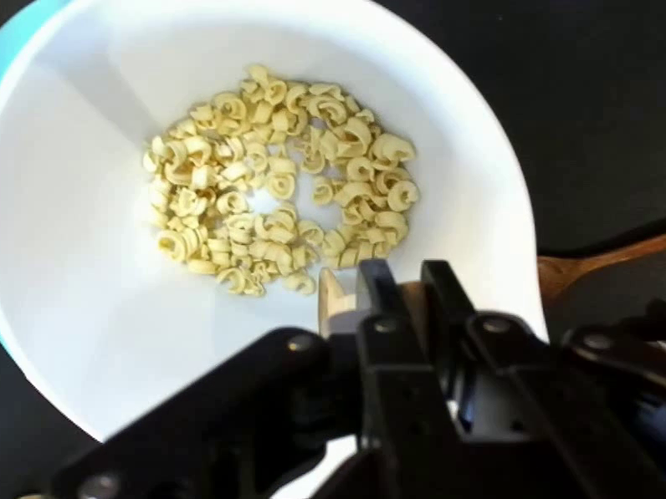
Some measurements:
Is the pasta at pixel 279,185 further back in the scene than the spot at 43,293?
yes

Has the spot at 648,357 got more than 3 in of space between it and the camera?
yes

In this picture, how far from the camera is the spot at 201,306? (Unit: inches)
17 in

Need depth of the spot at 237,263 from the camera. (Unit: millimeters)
453 mm

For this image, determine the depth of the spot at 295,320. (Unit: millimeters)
438 mm

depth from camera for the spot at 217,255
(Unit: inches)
18 in

